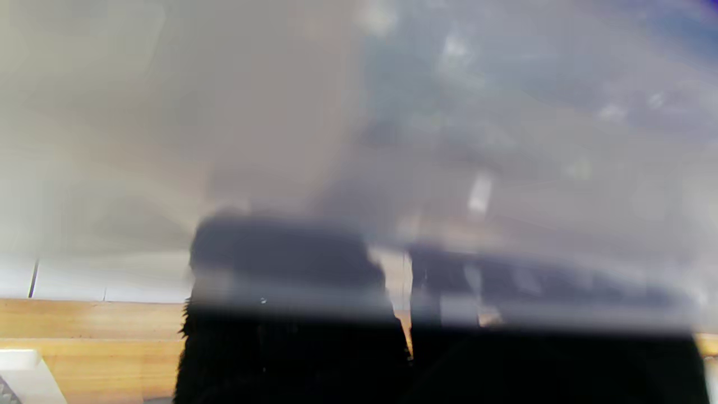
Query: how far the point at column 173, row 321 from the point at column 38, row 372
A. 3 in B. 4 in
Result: B
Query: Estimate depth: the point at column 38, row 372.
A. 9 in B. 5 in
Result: A
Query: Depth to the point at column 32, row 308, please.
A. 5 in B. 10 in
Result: B
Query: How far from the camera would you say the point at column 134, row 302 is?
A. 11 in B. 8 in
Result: A
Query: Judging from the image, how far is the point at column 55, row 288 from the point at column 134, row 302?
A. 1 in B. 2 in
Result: B
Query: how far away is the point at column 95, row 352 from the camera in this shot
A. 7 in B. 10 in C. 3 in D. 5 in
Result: B
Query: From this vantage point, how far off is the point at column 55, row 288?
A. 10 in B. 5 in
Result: A
